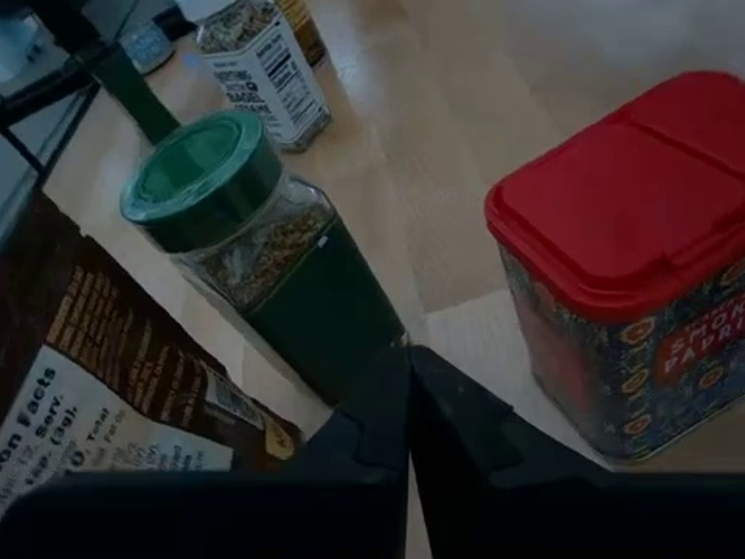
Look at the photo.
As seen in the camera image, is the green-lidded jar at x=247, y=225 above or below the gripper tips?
Above
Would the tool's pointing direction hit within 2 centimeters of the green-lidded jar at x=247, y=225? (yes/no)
No
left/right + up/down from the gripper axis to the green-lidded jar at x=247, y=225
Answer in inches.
left by 1.6 and up by 0.9
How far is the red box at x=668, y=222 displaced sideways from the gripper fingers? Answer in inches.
right by 1.9
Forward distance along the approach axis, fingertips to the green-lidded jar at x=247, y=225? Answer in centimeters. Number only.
3.0
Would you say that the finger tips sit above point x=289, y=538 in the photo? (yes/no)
Yes
